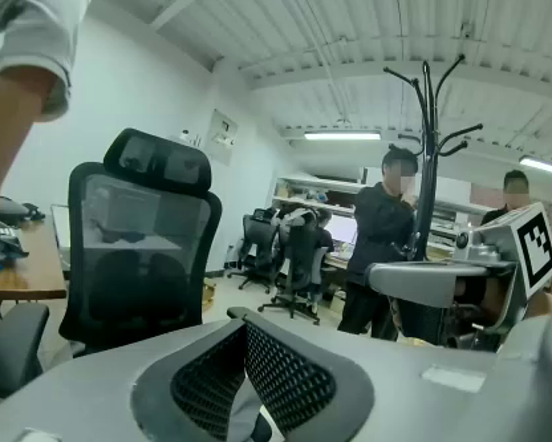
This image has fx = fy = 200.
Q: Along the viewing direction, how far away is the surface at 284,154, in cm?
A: 383.1 cm
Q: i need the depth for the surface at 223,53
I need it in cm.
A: 190.0 cm
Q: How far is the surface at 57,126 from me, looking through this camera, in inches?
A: 34.3 in
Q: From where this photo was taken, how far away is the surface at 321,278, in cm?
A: 196.7 cm
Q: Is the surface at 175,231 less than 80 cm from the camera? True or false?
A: True
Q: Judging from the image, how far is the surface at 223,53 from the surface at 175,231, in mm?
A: 2438 mm
